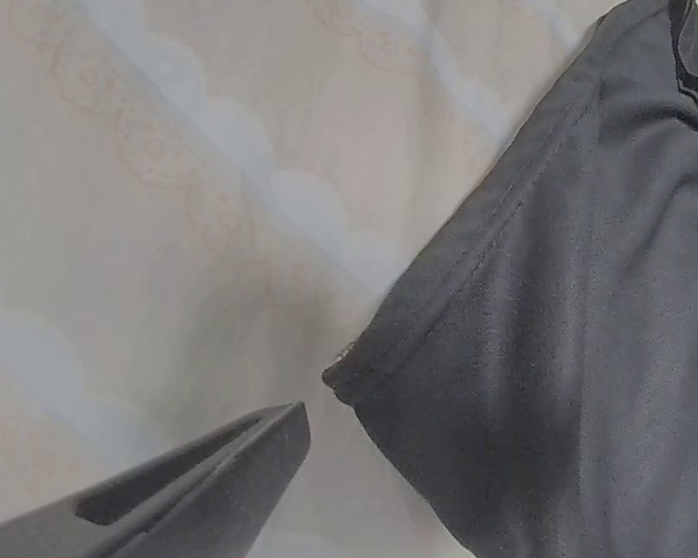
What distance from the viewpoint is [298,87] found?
5.29 inches

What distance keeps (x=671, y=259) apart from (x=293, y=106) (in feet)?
0.53

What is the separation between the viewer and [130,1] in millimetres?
124

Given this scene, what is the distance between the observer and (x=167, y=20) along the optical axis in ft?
0.41

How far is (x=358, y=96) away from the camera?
0.455 ft

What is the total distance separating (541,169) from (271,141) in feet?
0.30

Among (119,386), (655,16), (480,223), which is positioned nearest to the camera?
(119,386)

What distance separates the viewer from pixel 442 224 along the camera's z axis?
14.0cm

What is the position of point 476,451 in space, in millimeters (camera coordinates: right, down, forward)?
(34, 51, 126)

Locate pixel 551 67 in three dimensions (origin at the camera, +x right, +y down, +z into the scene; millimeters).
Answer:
(83, -91, 166)

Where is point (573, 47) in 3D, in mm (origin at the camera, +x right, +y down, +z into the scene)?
(99, -107, 171)

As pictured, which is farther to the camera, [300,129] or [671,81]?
[671,81]

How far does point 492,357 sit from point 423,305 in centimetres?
2.7

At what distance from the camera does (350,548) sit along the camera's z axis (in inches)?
4.71

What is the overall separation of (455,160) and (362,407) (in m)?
0.08

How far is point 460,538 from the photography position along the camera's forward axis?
0.401 ft

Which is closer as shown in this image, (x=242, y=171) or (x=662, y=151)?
(x=242, y=171)

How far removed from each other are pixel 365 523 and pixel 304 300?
63 millimetres

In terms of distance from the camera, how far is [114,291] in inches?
4.56

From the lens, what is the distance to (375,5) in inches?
5.72

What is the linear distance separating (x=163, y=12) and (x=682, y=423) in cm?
23.8

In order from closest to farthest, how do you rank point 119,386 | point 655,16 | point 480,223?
point 119,386, point 480,223, point 655,16
